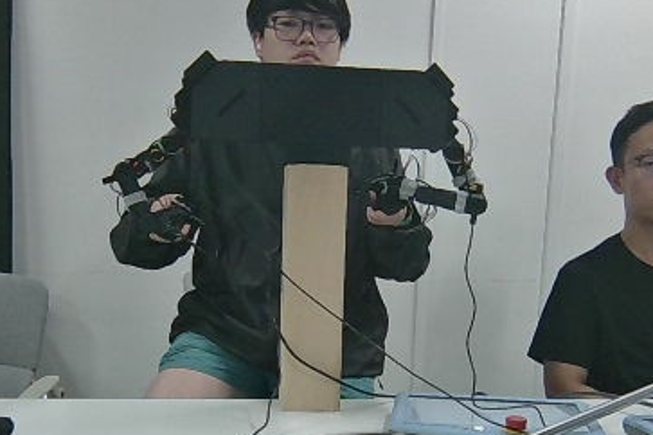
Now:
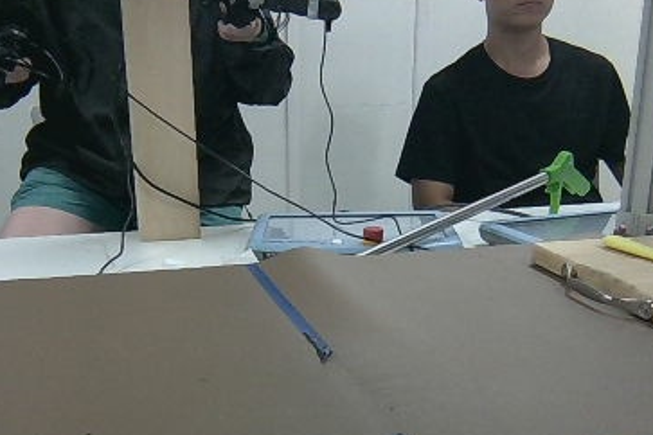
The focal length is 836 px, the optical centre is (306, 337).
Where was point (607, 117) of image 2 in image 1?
out of view
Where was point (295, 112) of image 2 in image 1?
[424, 283]
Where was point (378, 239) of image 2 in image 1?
[521, 430]
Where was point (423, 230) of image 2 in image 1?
[568, 424]
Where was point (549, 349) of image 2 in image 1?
out of view
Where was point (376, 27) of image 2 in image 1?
[508, 209]
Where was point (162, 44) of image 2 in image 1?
[319, 231]
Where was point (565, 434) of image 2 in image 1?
out of view
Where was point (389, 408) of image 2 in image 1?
out of view
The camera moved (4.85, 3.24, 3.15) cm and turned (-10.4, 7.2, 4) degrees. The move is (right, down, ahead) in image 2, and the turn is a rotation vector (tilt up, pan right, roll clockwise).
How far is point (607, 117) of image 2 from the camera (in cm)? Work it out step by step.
Match in image 1: out of view, so can't triangulate
Estimated depth ≈ 187.1 cm
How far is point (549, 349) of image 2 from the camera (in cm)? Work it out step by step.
Match in image 1: out of view, so can't triangulate
Estimated depth ≈ 52.5 cm
